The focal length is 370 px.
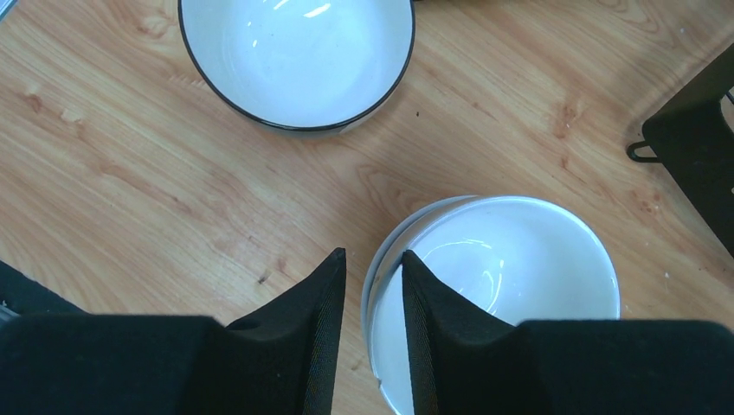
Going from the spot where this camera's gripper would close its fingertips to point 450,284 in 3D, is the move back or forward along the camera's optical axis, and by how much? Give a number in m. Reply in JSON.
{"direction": "forward", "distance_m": 0.059}

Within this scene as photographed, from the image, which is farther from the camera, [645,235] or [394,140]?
[645,235]

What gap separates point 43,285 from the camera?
0.727ft

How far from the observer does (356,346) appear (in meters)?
0.24

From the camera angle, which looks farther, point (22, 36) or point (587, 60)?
point (587, 60)

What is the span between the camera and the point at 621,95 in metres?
0.27

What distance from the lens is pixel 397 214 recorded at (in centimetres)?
24.9

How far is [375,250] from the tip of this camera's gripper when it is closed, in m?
0.10

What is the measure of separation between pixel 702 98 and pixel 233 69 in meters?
0.27

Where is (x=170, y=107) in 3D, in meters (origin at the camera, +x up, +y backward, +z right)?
(0.065, -0.231, -0.126)

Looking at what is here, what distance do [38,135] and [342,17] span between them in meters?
0.20

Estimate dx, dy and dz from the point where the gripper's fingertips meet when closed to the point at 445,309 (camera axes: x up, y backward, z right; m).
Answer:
(-0.004, 0.063, 0.017)

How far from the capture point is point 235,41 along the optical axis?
0.20m

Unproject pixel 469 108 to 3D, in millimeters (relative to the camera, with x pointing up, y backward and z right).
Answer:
(71, -256, 66)

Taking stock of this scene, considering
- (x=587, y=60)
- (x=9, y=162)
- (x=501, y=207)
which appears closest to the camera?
(x=501, y=207)

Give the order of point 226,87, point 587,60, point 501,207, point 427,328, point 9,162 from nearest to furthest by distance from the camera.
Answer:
point 427,328 → point 501,207 → point 226,87 → point 9,162 → point 587,60

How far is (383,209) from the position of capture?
24.8 cm

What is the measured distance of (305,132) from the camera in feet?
0.60

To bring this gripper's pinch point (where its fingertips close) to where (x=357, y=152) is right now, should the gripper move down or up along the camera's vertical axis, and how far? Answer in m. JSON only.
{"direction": "up", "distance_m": 0.057}

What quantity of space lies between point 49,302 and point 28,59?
14.7cm

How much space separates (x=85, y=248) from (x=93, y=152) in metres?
0.06

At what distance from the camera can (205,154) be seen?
0.23 meters

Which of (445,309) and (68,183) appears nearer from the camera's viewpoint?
(445,309)

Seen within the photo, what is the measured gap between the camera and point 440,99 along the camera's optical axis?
0.25 metres

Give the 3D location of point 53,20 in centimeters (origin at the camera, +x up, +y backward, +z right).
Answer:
(11.5, -22.3, -19.3)

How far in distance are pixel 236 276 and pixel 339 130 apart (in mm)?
115

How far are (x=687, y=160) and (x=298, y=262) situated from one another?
0.26m
